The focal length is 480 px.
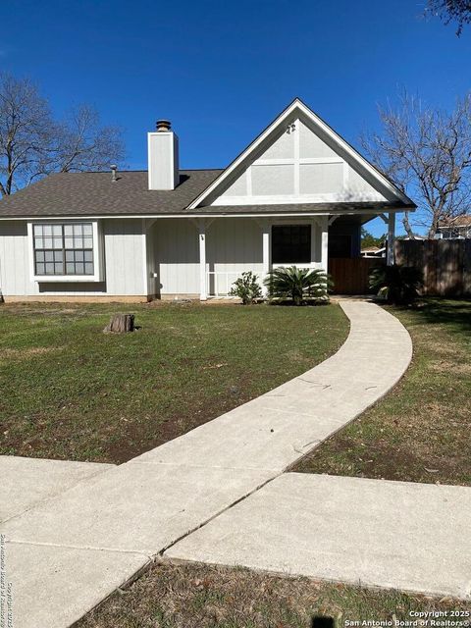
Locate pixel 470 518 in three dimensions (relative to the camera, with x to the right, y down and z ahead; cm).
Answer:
(137, 119, 278)

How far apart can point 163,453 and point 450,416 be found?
2766 millimetres

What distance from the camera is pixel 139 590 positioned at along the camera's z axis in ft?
7.43

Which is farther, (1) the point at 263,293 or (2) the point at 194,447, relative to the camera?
(1) the point at 263,293

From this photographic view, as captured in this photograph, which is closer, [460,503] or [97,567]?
[97,567]

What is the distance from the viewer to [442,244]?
1789 cm

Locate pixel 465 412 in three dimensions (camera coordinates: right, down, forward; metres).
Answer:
(2.27, 0.97, 4.70)

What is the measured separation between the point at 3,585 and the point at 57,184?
63.0 ft

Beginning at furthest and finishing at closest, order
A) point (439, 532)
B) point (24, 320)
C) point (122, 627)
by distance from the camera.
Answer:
point (24, 320)
point (439, 532)
point (122, 627)

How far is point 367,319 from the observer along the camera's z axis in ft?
37.2

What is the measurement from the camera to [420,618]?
2.10 m

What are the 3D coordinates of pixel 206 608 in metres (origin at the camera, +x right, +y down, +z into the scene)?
(-0.13, 1.34, 2.16)

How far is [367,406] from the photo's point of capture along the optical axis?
4.83 m

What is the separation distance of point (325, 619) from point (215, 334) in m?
7.57

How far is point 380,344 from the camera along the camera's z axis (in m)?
8.16

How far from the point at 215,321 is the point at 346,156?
796cm

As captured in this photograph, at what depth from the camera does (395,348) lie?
25.6 ft

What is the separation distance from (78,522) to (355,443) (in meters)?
2.25

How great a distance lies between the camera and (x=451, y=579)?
7.45 ft

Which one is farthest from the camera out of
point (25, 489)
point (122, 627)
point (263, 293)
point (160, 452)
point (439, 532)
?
point (263, 293)

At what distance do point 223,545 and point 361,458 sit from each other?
1527 millimetres

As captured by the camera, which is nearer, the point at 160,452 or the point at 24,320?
the point at 160,452

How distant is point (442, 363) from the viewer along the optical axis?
675 centimetres
